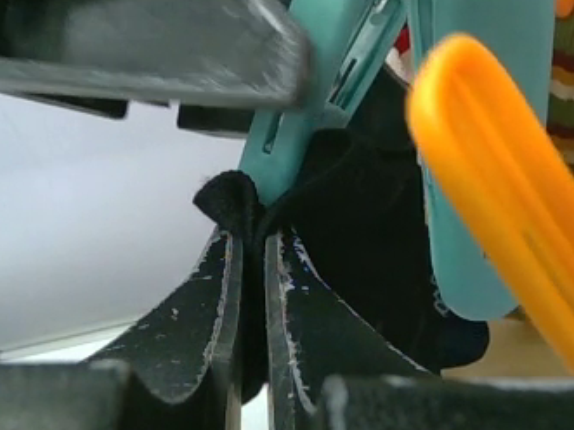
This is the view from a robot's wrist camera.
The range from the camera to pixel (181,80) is 0.125 m.
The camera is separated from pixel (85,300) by 0.720 m.
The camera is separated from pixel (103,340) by 0.713 m.
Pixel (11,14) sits 0.146 m from the camera.
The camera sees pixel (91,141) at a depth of 0.601 m.
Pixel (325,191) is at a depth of 0.151 m.
